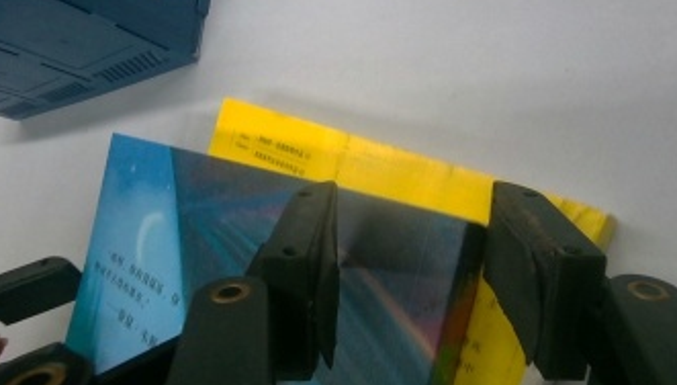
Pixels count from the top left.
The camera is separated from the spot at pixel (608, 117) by 0.11 metres.
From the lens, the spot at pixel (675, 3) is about 0.10 metres away.
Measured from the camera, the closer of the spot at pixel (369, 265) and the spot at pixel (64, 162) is the spot at pixel (369, 265).
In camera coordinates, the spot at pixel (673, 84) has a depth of 0.10 metres.
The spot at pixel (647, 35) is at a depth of 0.11 metres.
